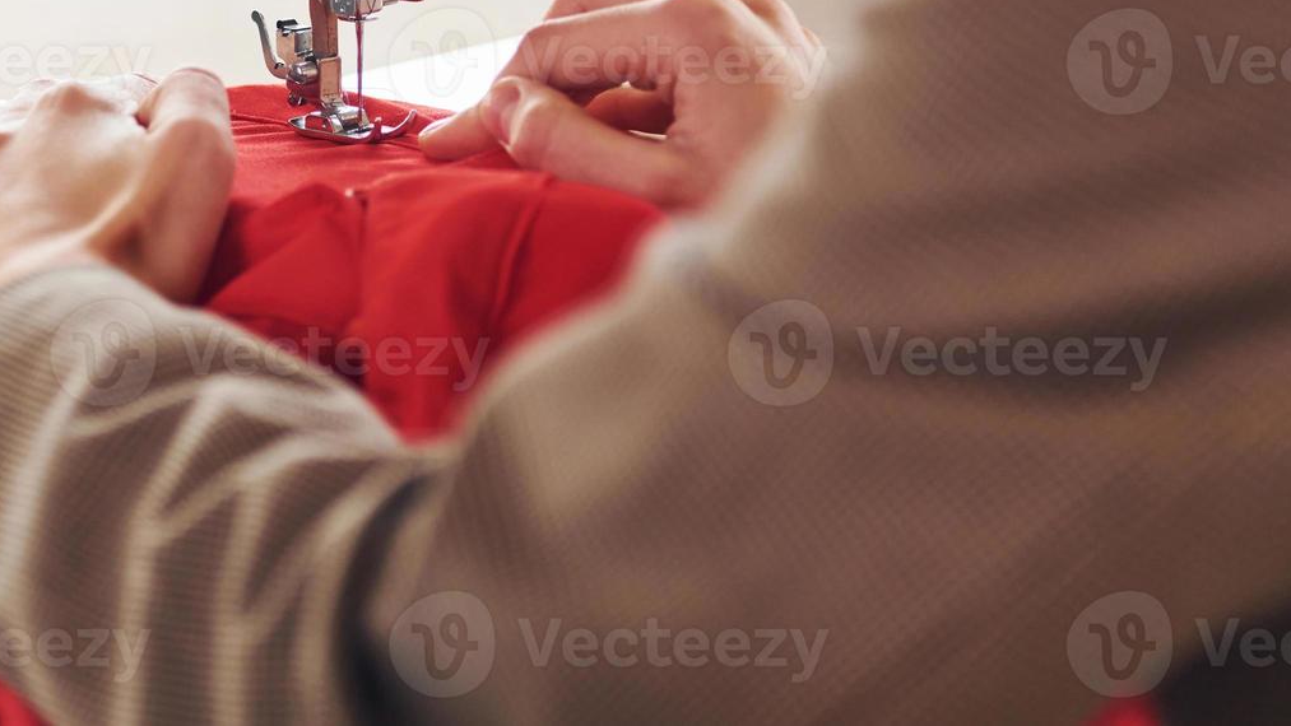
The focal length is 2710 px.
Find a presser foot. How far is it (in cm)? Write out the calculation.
Pixel: (348, 125)
Opposite edges: (288, 122), (411, 128)
Span in pixels = √((411 − 288)² + (128 − 122)²) = 123 px
Physical span ≈ 3.3 cm
Depth = focal length × physical span / span in pixels = 2710 × 3.3 / 123 = 72.7 cm
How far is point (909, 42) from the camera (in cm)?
43.2
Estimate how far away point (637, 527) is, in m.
0.443
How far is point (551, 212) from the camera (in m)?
0.570
